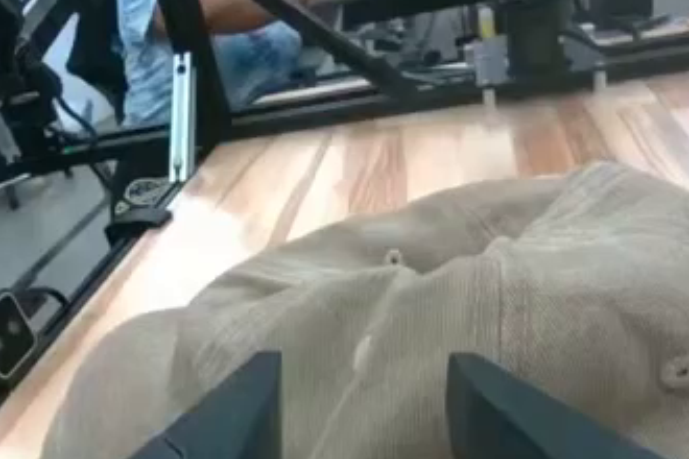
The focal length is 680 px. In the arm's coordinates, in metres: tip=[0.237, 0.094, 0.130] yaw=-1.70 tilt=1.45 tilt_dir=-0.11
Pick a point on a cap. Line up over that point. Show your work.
Cap: pixel (529, 339)
Spot straight below the gripper: below the image
Gap right in the image ≈ 0.035 m
Gap up in the image ≈ 0.033 m
Image right, in the arm's axes = (cos(yaw), sin(yaw)) = (cos(-1.70), sin(-1.70)) = (-0.129, -0.992)
Image up, in the arm's axes = (-sin(yaw), cos(yaw)) = (0.992, -0.129)
Move = gap right * image right + gap up * image up = 0.035 * (-0.129, -0.992) + 0.033 * (0.992, -0.129) = (0.028, -0.039) m
Goal = tip + move = (0.237, 0.094) + (0.028, -0.039) = (0.265, 0.055) m
Distance to move = sqrt(0.028^2 + (-0.039)^2) = 0.048 m
Lined up before moving (within 0.02 m)? 0.048 >= 0.02, so no
